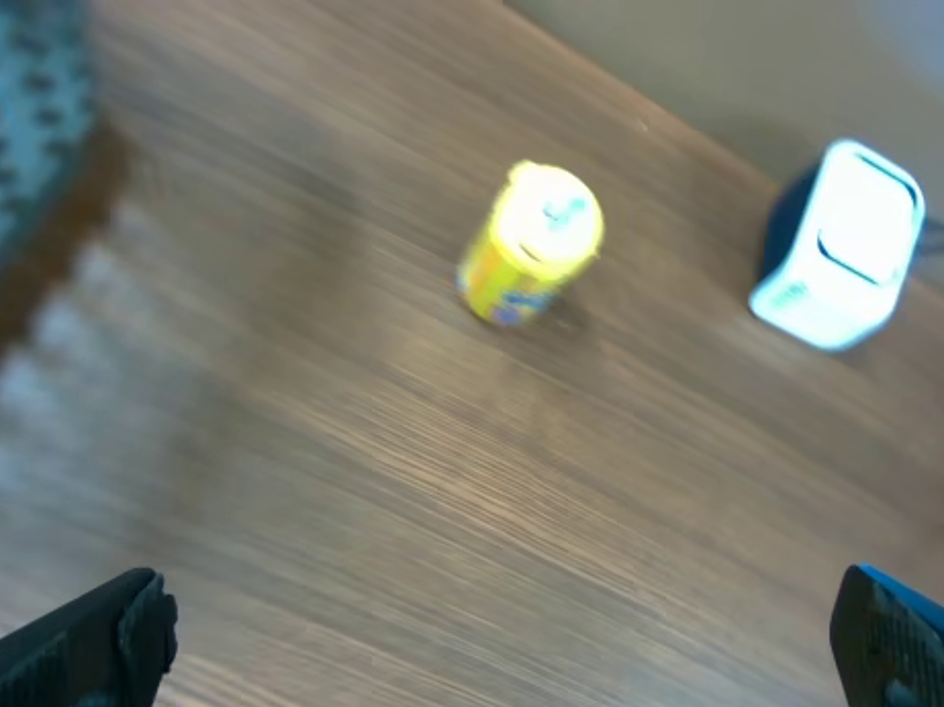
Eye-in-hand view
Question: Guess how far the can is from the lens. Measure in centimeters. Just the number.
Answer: 34.0

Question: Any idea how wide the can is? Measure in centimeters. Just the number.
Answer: 5.9

